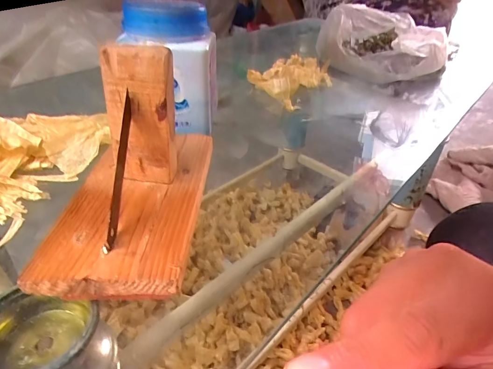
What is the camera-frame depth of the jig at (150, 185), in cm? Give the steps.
Opposite edges: (165, 47), (74, 299)
Actual size across the view ≈ 17.2 cm
Size in the image = √((165 - 74)² + (299 - 47)²) = 268 px
Focal length ≈ 360 px
Depth = focal length · actual size / size in the image = 360 · 17.2 / 268 = 23.1 cm
